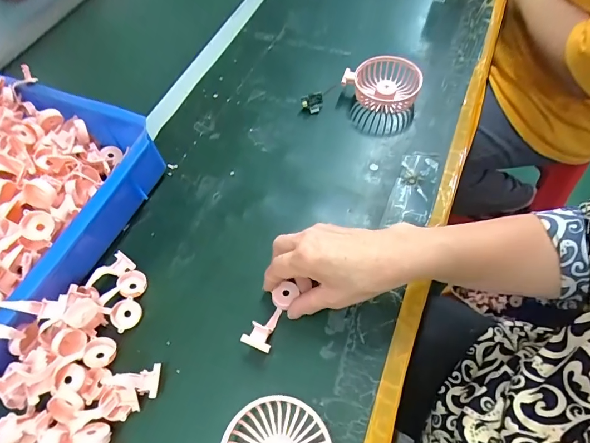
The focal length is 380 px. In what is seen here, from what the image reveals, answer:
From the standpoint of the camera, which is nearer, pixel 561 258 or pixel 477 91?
pixel 561 258

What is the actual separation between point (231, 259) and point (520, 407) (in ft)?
1.018

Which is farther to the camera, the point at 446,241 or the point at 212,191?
the point at 212,191

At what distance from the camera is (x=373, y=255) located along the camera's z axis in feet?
1.055

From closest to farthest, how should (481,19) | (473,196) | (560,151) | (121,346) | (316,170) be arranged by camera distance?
(121,346) < (316,170) < (481,19) < (560,151) < (473,196)

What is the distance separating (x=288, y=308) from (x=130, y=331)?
16.2 centimetres

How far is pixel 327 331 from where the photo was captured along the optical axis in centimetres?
37.7

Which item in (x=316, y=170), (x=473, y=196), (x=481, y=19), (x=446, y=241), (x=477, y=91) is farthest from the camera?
(x=473, y=196)

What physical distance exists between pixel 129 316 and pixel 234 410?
0.144 m

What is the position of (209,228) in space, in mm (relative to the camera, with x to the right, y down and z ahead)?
(-103, 8, 450)

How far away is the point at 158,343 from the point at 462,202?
776 millimetres

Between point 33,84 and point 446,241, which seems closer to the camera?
point 446,241

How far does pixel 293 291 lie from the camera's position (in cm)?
38.4

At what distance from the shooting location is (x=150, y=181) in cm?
45.5

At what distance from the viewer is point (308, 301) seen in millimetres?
357

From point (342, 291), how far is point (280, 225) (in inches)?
5.59

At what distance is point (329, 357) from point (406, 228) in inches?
5.64

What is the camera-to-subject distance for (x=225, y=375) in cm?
36.2

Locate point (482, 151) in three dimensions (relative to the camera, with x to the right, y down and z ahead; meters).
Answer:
(0.375, -0.141, 0.751)

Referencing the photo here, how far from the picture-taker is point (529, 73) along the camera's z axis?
595 millimetres

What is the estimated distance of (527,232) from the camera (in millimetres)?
348

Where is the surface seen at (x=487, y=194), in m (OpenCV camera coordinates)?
(0.463, -0.065, 0.904)

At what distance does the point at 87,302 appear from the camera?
364mm
